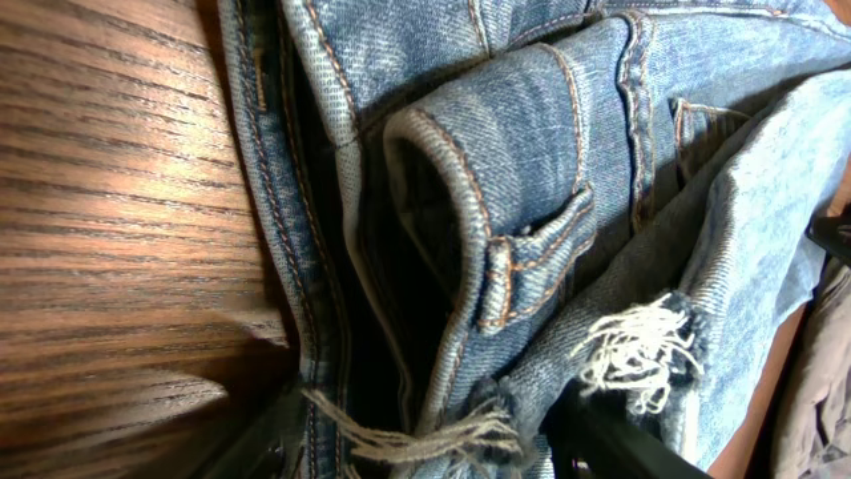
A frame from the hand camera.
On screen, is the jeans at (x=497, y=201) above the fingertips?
Yes.
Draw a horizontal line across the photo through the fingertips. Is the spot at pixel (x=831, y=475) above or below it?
In the photo, the spot at pixel (x=831, y=475) is below the fingertips.
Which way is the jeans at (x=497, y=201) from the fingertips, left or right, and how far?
Close to 0.012 meters right.
